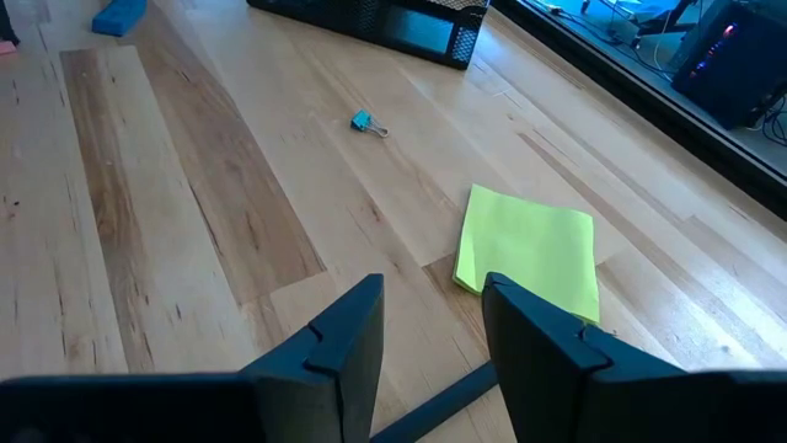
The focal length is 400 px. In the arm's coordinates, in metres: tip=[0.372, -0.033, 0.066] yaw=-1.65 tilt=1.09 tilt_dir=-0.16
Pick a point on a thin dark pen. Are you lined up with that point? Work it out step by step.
Thin dark pen: pixel (433, 404)
Spot straight below the gripper: (398, 389)
Error right in the picture ≈ 0.014 m
Error up in the picture ≈ -0.006 m
Picture right, in the arm's axes = (cos(yaw), sin(yaw)) = (cos(-1.65), sin(-1.65)) = (-0.079, -0.997)
Picture up, in the arm's axes = (-sin(yaw), cos(yaw)) = (0.997, -0.079)
Move = error right × picture right + error up × picture up = 0.014 × (-0.079, -0.997) + (-0.006) × (0.997, -0.079) = (-0.007, -0.013) m
Goal = tip + move = (0.372, -0.033) + (-0.007, -0.013) = (0.365, -0.046) m
Distance to move = √((-0.007)² + (-0.013)²) = 0.015 m
Lined up (within 0.02 m)? 0.015 < 0.02, so yes
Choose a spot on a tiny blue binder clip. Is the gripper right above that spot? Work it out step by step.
Tiny blue binder clip: pixel (363, 121)
Spot straight below the gripper: (398, 389)
Error right in the picture ≈ -0.027 m
Error up in the picture ≈ 0.170 m
Picture right, in the arm's axes = (cos(yaw), sin(yaw)) = (cos(-1.65), sin(-1.65)) = (-0.079, -0.997)
Picture up, in the arm's axes = (-sin(yaw), cos(yaw)) = (0.997, -0.079)
Move = error right × picture right + error up × picture up = -0.027 × (-0.079, -0.997) + 0.170 × (0.997, -0.079) = (0.172, 0.013) m
Goal = tip + move = (0.372, -0.033) + (0.172, 0.013) = (0.544, -0.020) m
Distance to move = √(0.172² + 0.013²) = 0.172 m
Lined up (within 0.02 m)? 0.172 ≥ 0.02, so no
